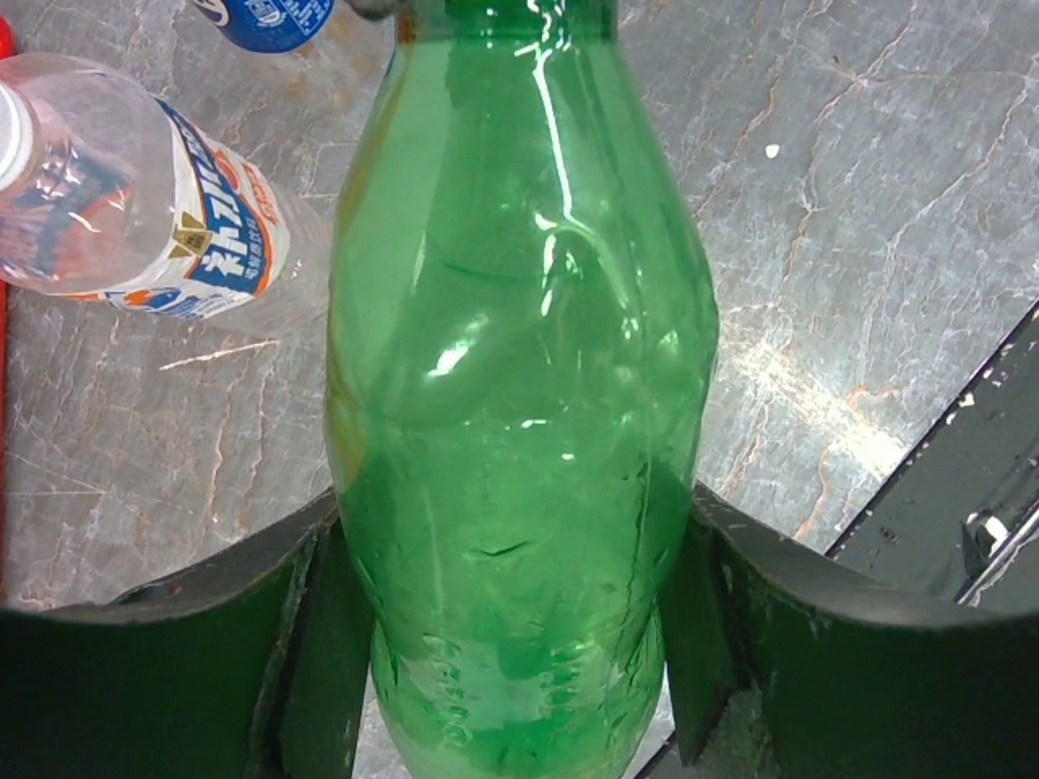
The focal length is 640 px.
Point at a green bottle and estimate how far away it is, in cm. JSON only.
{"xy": [520, 325], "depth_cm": 7.4}
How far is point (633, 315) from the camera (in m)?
0.077
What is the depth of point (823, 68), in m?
0.320
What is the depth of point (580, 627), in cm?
9.0
